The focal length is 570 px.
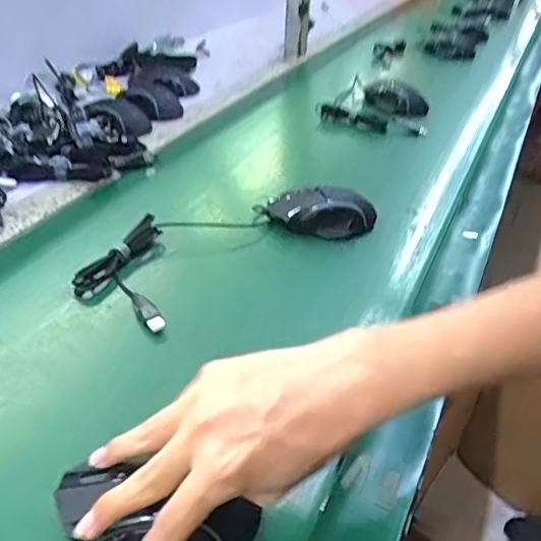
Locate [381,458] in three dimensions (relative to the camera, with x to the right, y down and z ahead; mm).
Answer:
(76, 128, 386)

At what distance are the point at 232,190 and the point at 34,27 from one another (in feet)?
2.274

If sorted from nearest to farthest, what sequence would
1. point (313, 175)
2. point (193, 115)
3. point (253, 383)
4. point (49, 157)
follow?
point (253, 383)
point (49, 157)
point (193, 115)
point (313, 175)

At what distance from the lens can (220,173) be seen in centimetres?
112.2

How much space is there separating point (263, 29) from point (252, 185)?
30.4 cm

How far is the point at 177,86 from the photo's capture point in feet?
2.970

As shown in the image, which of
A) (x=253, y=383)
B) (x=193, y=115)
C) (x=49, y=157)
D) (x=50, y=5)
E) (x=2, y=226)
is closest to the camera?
(x=253, y=383)

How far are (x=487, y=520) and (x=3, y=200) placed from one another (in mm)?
972

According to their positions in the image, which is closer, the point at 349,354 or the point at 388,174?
the point at 349,354

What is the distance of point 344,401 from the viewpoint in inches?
11.65

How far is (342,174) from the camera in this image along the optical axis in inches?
38.30

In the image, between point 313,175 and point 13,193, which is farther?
point 313,175

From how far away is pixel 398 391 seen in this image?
304 millimetres

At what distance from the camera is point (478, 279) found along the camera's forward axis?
23.08 inches

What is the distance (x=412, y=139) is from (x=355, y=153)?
104 mm

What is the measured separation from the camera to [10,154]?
66.6 cm

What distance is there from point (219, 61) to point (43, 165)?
60.9 cm

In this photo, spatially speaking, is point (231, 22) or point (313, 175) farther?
point (231, 22)

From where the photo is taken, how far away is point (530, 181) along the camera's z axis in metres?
2.654

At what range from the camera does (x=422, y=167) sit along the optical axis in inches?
35.37

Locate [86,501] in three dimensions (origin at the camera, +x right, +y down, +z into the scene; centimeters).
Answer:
(-10.7, 13.5, 33.0)

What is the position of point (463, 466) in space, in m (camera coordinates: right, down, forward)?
(0.359, 0.365, 1.057)

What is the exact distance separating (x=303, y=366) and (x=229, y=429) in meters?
0.052
